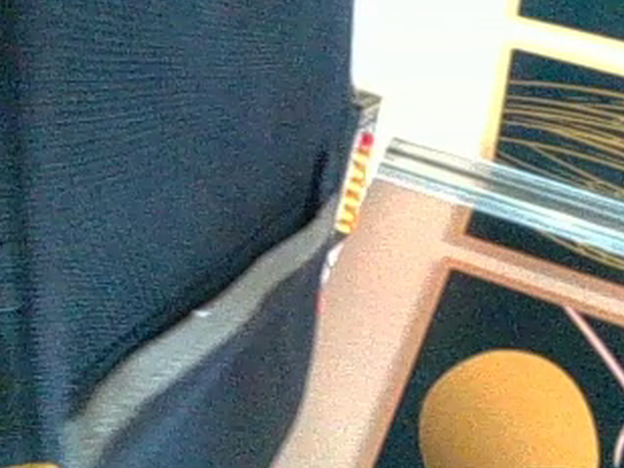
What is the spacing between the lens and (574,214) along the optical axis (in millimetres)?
892

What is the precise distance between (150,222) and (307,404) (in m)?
0.684

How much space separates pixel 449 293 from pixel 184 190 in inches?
28.40

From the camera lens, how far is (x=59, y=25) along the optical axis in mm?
139

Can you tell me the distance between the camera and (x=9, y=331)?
146 mm

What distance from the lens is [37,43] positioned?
135mm

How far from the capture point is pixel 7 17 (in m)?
0.130

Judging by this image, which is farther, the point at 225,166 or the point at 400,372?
the point at 400,372

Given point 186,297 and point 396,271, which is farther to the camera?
point 396,271

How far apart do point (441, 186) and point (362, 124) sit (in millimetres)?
252

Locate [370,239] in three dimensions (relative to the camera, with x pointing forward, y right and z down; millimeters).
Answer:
(919, 66, 5)

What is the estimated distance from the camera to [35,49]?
5.31 inches

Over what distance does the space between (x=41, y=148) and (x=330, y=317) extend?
0.751 metres

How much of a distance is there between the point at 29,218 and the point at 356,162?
0.582 m

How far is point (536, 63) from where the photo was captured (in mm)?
726

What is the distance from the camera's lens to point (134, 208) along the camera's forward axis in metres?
0.177

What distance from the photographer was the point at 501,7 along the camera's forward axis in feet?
2.222

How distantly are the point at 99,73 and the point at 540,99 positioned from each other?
0.676 meters

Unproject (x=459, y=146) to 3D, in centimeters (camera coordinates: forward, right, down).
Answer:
(90.4, 16.5, -9.9)

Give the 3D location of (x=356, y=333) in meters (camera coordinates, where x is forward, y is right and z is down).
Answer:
(0.874, 0.047, 0.108)
